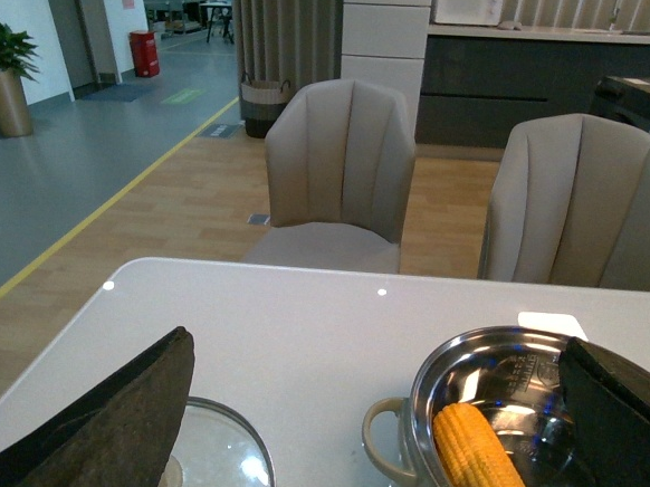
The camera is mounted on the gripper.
Give me the range from the camera to the surface at <359, 332>. Give it in millimetres. Just the number.

642

If I'm looking through this camera, how far away is the pot at <426, 399>? Give it in millimetres. Just the number.

369

What's the front-to-back distance from the corn at <480, 466> to the lid at <218, 458>, relative to the camera? Give it in millimetres. Just the number.

117

If I'm looking through this camera, how far away is the surface at <278, 131>? Give it in millimetres. Just the number.

1403

